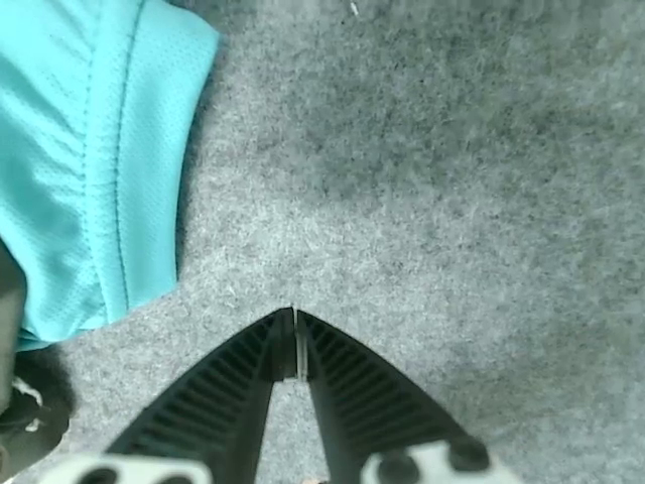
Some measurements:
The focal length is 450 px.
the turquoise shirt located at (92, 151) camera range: 11.5 cm.
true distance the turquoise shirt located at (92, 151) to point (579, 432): 22.1 cm.
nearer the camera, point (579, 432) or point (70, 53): Point (70, 53).
